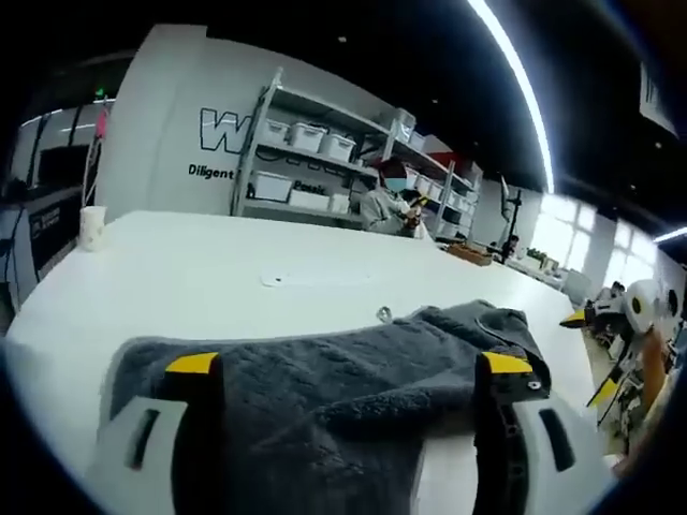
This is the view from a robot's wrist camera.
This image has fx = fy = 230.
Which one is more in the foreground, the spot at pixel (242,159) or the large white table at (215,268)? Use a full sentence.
Of the spot at pixel (242,159) and the large white table at (215,268), the one in front from the camera's view is the large white table at (215,268).
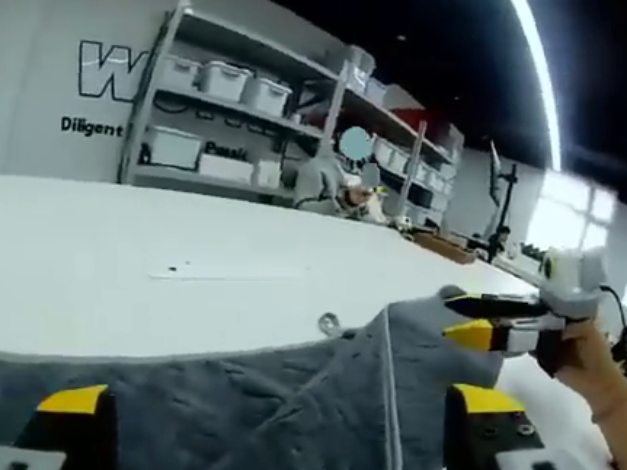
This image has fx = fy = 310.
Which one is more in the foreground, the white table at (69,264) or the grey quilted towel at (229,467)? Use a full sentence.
Of the white table at (69,264) and the grey quilted towel at (229,467), the one in front from the camera's view is the grey quilted towel.
